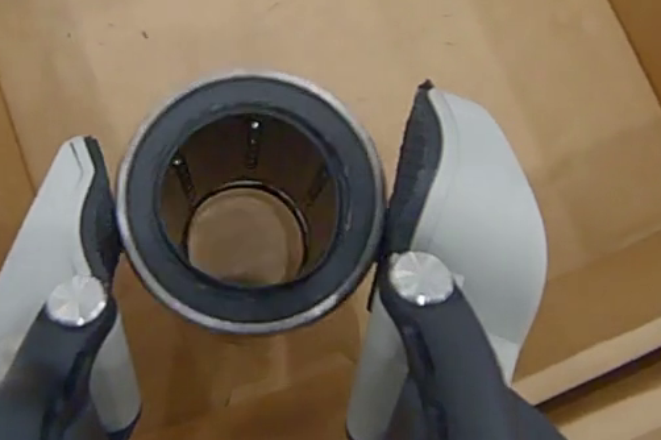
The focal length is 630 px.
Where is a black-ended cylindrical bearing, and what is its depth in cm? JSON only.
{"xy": [256, 254], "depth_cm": 19.3}
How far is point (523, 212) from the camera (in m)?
0.099
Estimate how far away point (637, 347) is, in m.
0.130
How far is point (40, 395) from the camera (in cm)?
7.5
